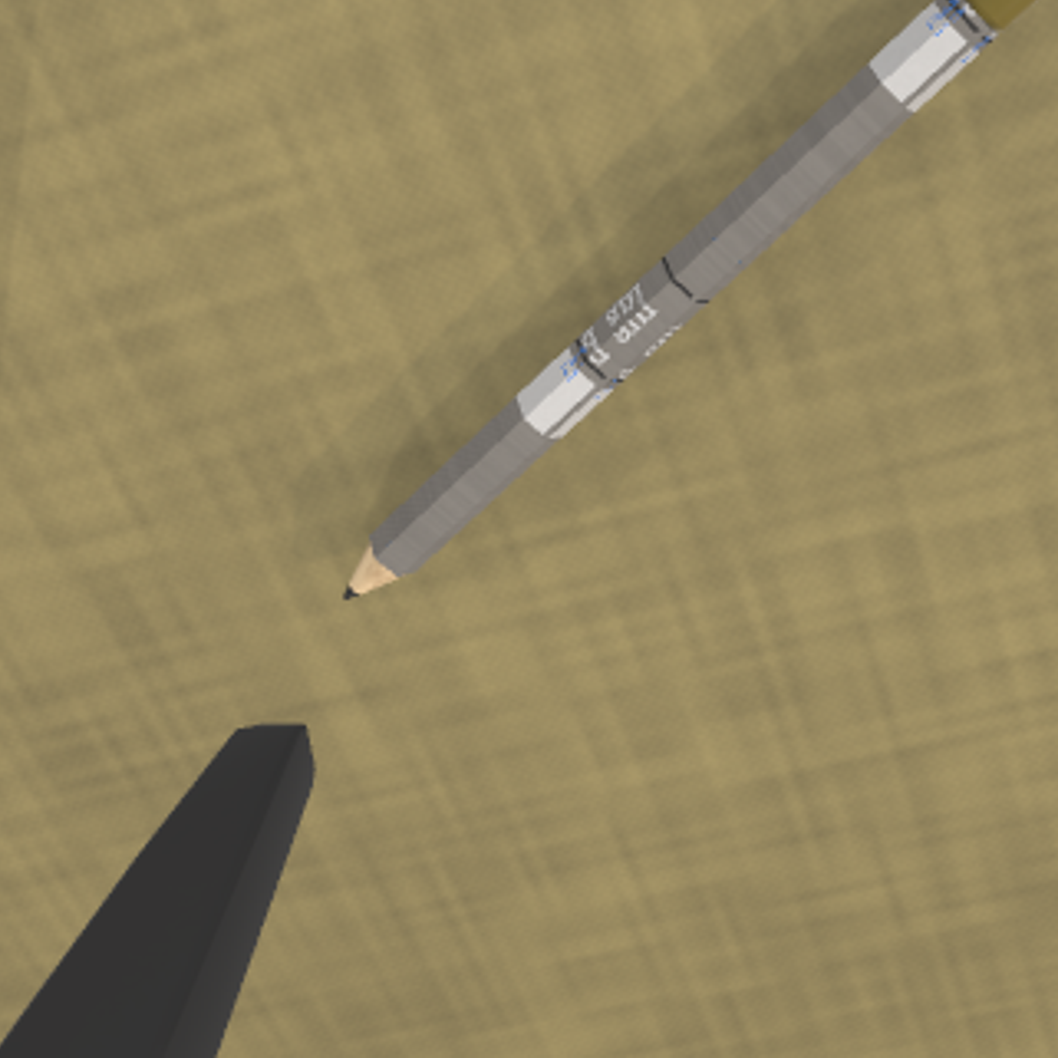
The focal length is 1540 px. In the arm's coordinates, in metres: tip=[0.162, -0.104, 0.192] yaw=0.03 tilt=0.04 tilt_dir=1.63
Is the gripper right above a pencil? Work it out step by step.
Pencil: pixel (726, 242)
Where the gripper would land: (756, 266)
Offset right in the picture ≈ -0.004 m
Offset up in the picture ≈ 0.006 m
Picture right, in the arm's axes = (cos(yaw), sin(yaw)) = (cos(0.03), sin(0.03)) = (1.000, 0.030)
Picture up, in the arm's axes = (-sin(yaw), cos(yaw)) = (-0.030, 1.000)
Move = offset right * picture right + offset up * picture up = -0.004 * (1.000, 0.030) + 0.006 * (-0.030, 1.000) = (-0.004, 0.006) m
Target = tip + move = (0.162, -0.104) + (-0.004, 0.006) = (0.158, -0.098) m
Length of the move = sqrt((-0.004)^2 + 0.006^2) = 0.007 m
Lined up (within 0.02 m)? 0.007 < 0.02, so yes
